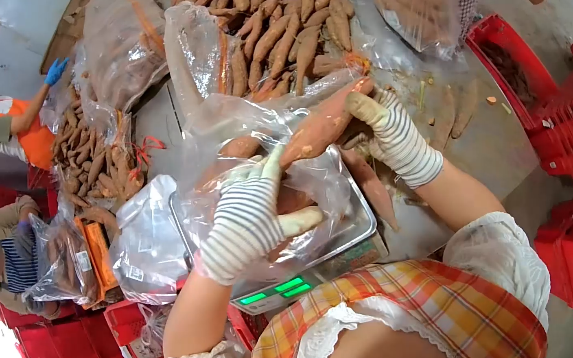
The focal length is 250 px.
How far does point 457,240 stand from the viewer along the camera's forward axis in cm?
28.5

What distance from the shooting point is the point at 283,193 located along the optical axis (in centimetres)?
35.0

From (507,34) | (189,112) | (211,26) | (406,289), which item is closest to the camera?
(406,289)

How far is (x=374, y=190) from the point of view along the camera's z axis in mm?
457

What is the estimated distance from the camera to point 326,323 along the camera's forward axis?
0.821ft

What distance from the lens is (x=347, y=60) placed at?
48.1 centimetres

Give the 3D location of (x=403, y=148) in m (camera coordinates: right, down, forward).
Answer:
(0.128, -0.032, 0.252)

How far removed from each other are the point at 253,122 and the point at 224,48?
12.06 inches

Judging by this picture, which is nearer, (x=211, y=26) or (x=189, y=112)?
(x=189, y=112)

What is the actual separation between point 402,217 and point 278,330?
13.26 inches

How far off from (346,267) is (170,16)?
75.6cm

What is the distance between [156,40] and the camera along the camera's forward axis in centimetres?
54.1

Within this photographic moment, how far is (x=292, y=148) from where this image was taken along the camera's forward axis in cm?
27.1

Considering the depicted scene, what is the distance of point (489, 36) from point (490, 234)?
56.01 inches

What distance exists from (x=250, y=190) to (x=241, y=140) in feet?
0.474

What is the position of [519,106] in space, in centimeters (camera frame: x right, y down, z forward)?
(110.4, -31.6, 75.1)

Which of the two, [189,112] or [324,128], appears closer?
[324,128]

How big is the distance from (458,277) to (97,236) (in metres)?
0.921

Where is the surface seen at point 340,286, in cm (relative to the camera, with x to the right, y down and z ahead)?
(6.8, 13.7, 29.4)

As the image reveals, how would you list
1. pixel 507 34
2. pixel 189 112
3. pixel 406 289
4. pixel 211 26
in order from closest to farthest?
pixel 406 289 < pixel 189 112 < pixel 211 26 < pixel 507 34

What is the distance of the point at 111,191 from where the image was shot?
665 mm

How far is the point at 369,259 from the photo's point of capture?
449mm
